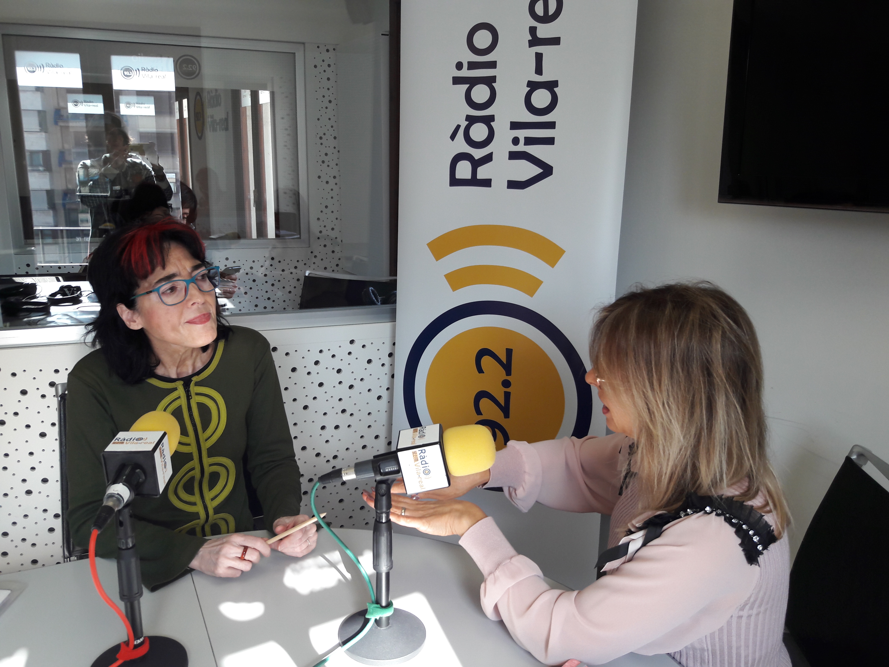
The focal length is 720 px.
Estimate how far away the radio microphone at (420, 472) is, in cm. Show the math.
Opposite edges: (438, 423), (349, 655)
Real size across the line of sight ~ 36.1 cm
Size in the image = sqrt((438 - 349)**2 + (655 - 423)**2) = 248 px
Depth = focal length * real size / size in the image = 720 * 36.1 / 248 = 104.8 cm
